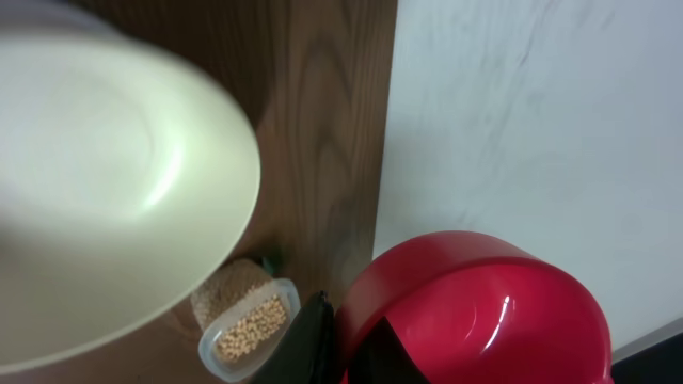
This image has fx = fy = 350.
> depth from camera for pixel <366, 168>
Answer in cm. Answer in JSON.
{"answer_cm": 49.3}
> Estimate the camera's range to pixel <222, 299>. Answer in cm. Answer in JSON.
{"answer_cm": 36.8}
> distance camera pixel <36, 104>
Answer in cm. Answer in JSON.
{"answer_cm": 16.4}
